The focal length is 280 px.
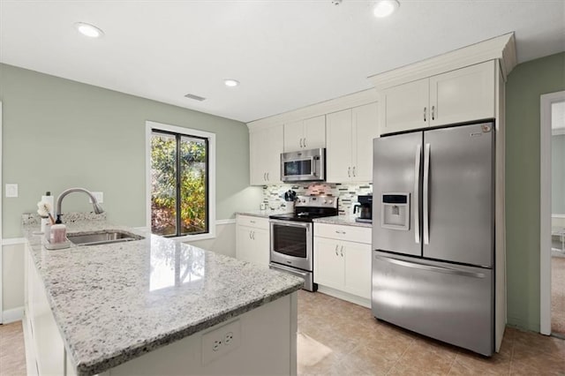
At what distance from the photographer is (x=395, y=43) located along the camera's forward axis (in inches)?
86.7

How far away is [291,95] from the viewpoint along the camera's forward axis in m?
3.45

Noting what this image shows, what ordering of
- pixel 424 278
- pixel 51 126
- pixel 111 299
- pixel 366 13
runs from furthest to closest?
pixel 51 126
pixel 424 278
pixel 366 13
pixel 111 299

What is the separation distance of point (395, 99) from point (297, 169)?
5.51ft

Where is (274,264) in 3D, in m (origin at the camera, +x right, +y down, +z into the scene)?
(-0.10, 1.07, 3.97)

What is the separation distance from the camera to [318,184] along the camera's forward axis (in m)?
4.18

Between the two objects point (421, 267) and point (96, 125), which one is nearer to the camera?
point (421, 267)

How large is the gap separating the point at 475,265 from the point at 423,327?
0.69m

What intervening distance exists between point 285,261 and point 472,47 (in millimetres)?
2991

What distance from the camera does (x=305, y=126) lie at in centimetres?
397

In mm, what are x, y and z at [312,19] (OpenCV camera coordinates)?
(201, -1141, 1925)

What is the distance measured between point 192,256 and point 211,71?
198cm

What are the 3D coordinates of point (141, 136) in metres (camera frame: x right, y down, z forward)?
(-1.74, -0.64, 3.50)

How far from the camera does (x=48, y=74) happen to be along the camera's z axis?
111 inches

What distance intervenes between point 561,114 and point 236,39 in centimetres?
465

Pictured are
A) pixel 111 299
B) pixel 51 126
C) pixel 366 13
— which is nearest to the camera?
pixel 111 299

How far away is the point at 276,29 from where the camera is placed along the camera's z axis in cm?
204

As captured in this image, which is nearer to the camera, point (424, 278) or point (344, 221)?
point (424, 278)

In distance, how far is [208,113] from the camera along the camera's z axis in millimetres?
4211

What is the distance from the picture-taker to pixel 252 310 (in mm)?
916

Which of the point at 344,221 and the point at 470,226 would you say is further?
the point at 344,221

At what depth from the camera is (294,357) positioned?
107 centimetres

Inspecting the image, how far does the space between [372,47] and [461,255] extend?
1782mm
